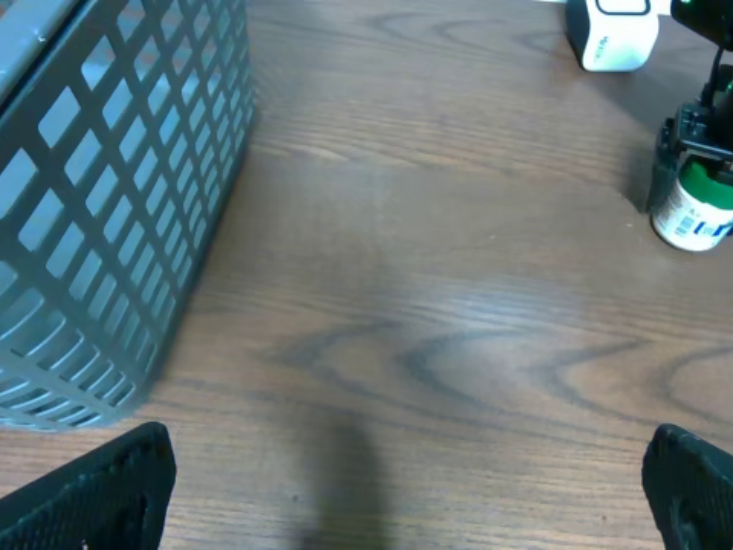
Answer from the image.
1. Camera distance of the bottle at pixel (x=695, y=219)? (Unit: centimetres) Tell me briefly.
44.7 centimetres from the camera.
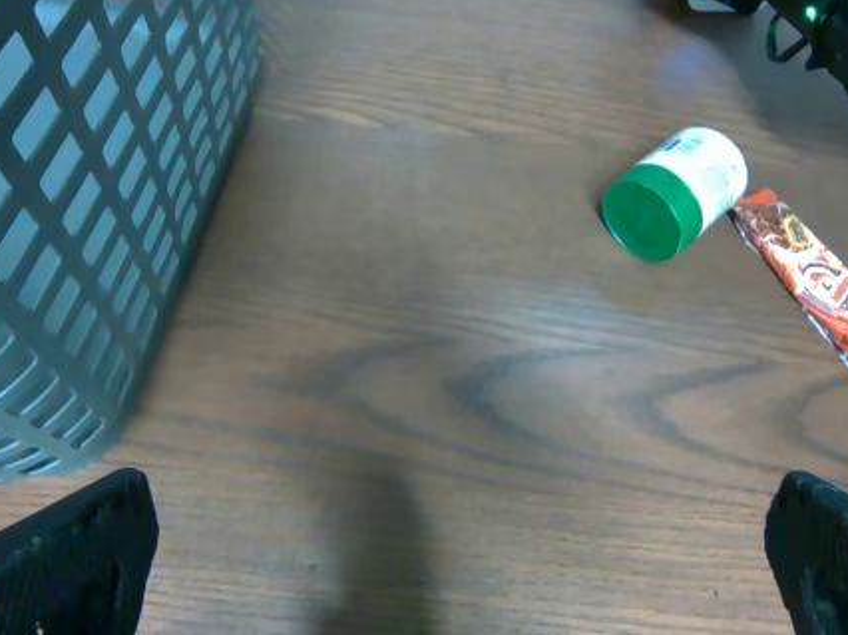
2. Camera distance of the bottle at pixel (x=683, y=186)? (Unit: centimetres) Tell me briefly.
42.1 centimetres from the camera.
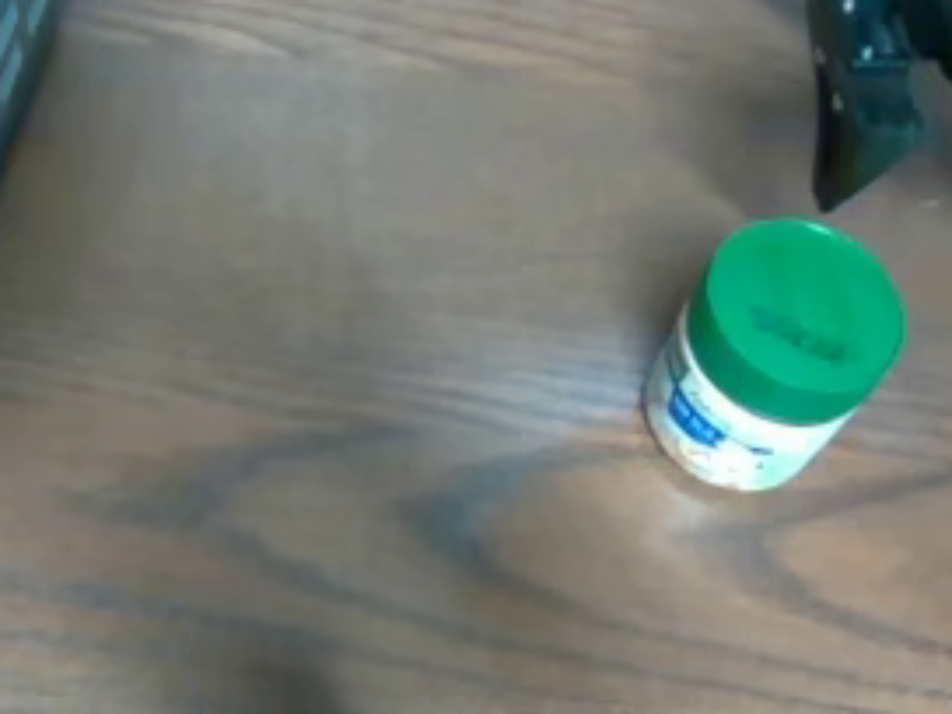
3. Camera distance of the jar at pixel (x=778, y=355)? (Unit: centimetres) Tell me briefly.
34.6 centimetres from the camera.
